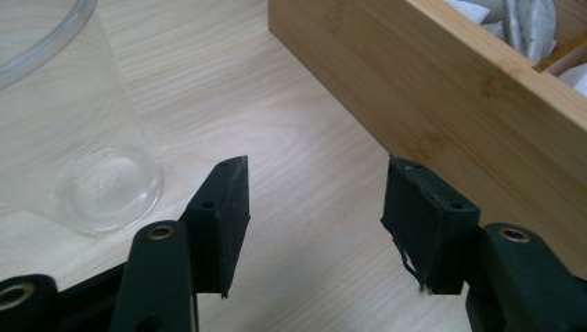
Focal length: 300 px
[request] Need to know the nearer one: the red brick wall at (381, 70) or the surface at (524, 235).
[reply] not visible
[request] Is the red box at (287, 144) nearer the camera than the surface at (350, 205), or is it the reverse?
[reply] no red box in this image
[request] Do you have the box wall in sight? True or false?
[reply] true
